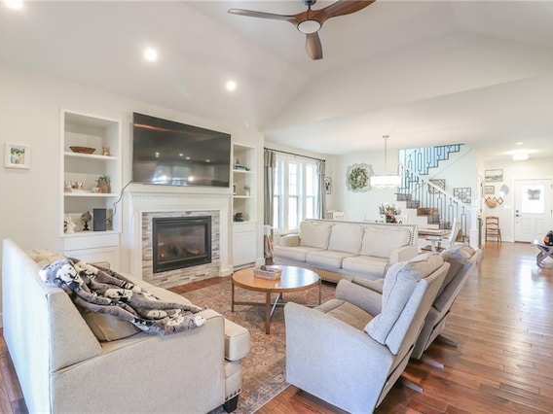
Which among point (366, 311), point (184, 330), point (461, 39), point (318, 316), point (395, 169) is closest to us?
point (184, 330)

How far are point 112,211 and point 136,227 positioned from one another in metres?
0.38

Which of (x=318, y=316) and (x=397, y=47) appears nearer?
(x=318, y=316)

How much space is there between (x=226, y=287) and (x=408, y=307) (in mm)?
3283

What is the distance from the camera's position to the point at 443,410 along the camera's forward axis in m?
1.87

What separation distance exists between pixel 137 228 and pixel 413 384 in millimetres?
3531

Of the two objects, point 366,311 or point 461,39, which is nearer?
point 366,311

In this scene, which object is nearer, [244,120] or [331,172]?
[244,120]

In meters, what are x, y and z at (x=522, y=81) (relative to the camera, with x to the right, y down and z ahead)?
(2.76, -1.42, 3.39)

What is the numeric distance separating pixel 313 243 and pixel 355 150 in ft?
12.4

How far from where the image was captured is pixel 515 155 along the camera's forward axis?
8342 millimetres

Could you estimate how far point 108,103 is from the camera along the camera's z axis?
12.4 feet

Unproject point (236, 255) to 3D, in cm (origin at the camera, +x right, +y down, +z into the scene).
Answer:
(-73, 87, 540)

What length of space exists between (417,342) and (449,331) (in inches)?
34.6

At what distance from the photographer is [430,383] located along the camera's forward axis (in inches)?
84.5

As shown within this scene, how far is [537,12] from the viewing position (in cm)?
271

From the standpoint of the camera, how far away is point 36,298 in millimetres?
1390

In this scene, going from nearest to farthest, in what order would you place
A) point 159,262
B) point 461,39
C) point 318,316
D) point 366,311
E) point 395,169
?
point 318,316 < point 366,311 < point 461,39 < point 159,262 < point 395,169

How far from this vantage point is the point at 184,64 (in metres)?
3.82

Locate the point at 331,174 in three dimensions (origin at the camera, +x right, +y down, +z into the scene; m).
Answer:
(1.62, -0.96, 8.84)

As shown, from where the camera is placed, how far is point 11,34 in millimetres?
2810

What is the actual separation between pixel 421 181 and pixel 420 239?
190 cm

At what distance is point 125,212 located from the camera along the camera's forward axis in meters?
3.93
